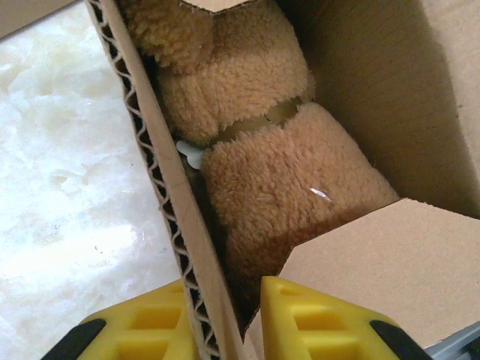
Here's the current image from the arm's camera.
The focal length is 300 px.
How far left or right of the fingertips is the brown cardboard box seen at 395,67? 0.082 m to the right
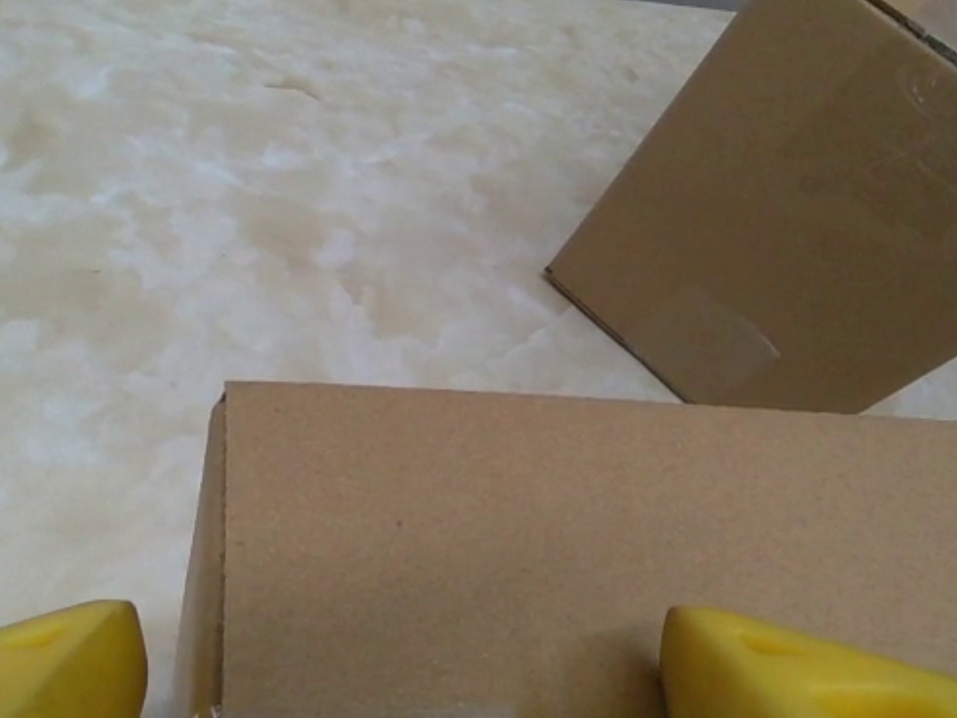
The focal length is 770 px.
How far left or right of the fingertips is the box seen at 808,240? 0.144 m to the right
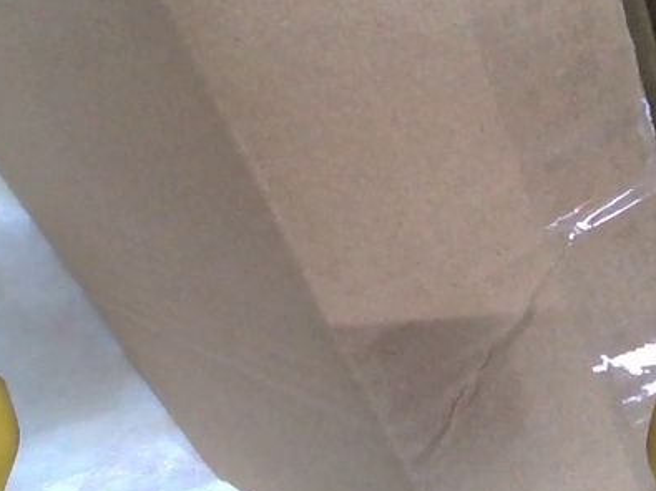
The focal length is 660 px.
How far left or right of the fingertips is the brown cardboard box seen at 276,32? 0.007 m to the left
